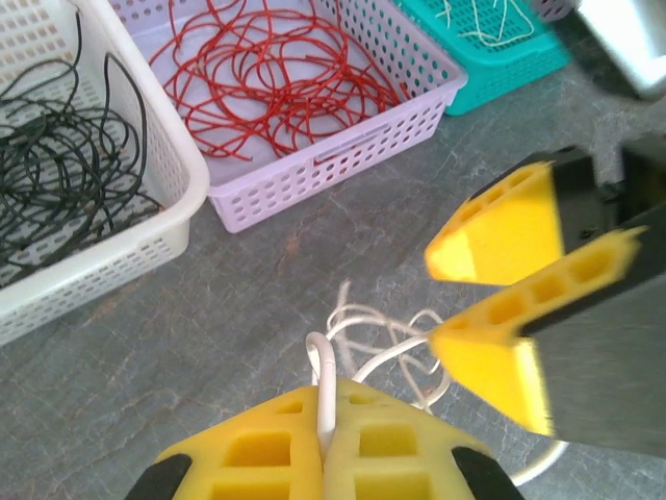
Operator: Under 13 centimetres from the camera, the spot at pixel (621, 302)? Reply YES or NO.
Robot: YES
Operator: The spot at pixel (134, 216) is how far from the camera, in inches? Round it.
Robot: around 14 inches
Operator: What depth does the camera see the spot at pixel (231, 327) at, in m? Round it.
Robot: around 0.34 metres
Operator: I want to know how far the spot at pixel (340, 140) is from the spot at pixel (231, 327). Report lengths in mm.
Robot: around 175 millimetres
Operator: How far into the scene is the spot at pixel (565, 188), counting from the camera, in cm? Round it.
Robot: around 16 centimetres
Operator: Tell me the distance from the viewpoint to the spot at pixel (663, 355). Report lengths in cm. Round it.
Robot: around 9 centimetres
